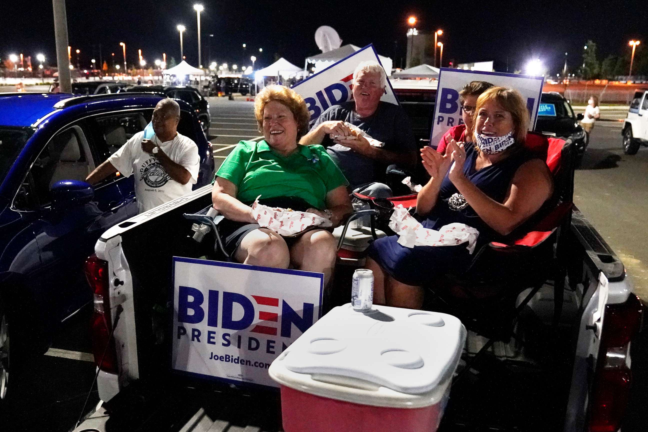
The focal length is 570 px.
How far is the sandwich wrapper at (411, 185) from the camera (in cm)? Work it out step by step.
Opposite edges: (404, 178), (420, 191)
True span ≈ 13.9 cm
Span in pixels = √((420 − 404)² + (191 − 178)²) = 21 px
Distance = focal length × true span / span in pixels = 570 × 13.9 / 21 = 377.3 cm
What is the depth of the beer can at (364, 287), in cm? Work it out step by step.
Opposite edges: (363, 268), (361, 310)
True span ≈ 17.6 cm
Span in pixels = √((363 − 361)² + (310 − 268)²) = 42 px
Distance = focal length × true span / span in pixels = 570 × 17.6 / 42 = 238.9 cm
